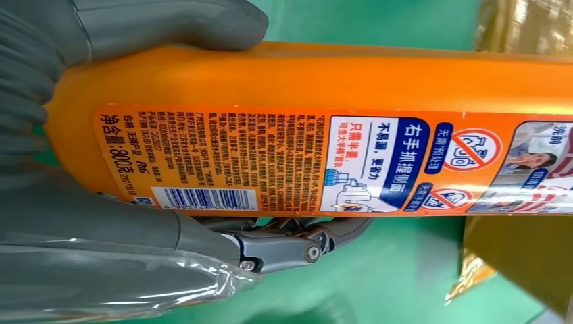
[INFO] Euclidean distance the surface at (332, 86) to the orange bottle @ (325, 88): 0.002 m
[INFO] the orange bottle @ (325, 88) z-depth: 0.090 m
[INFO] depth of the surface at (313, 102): 0.091 m
